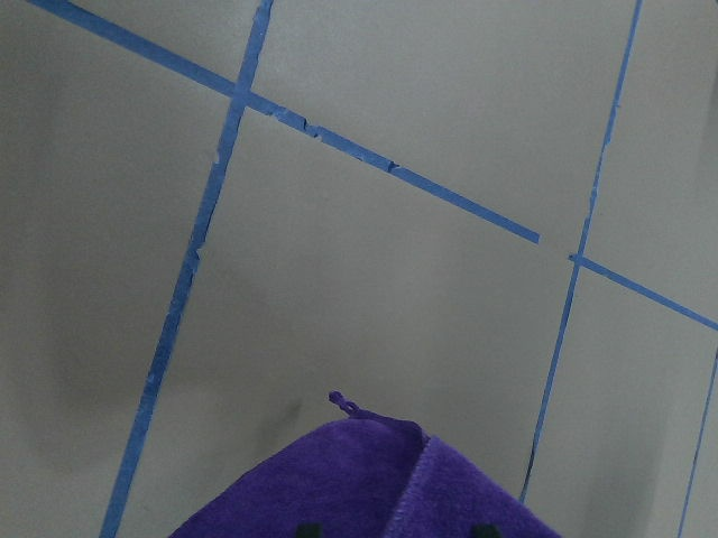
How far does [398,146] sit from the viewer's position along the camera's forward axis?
411 mm

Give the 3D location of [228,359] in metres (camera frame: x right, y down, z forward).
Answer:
(-0.087, 0.058, 0.346)

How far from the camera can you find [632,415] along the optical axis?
0.66 meters

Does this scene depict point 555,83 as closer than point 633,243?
Yes

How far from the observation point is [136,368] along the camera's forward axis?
314mm

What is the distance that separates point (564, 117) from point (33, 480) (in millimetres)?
530

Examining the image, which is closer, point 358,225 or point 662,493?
point 358,225

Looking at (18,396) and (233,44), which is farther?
(233,44)

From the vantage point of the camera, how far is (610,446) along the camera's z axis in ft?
2.08

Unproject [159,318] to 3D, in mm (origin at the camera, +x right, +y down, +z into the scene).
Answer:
(-122, 29, 319)

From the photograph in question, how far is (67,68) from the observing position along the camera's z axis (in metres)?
0.28

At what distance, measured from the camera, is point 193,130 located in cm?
32.1

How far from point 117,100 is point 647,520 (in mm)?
802

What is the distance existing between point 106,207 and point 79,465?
15.0 centimetres

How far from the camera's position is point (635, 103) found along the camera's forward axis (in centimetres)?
59.6

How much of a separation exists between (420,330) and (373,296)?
60mm

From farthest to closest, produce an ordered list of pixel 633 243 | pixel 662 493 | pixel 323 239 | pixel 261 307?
pixel 662 493 → pixel 633 243 → pixel 323 239 → pixel 261 307

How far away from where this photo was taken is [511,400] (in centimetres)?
51.6

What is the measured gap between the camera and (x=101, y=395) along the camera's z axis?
11.97 inches

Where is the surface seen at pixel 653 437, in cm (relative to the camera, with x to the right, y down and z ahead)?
(39.3, 22.2, 69.5)

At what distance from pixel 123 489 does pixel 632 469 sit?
0.62 metres

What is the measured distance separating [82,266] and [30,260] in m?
0.03

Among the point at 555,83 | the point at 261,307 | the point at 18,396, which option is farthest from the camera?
the point at 555,83
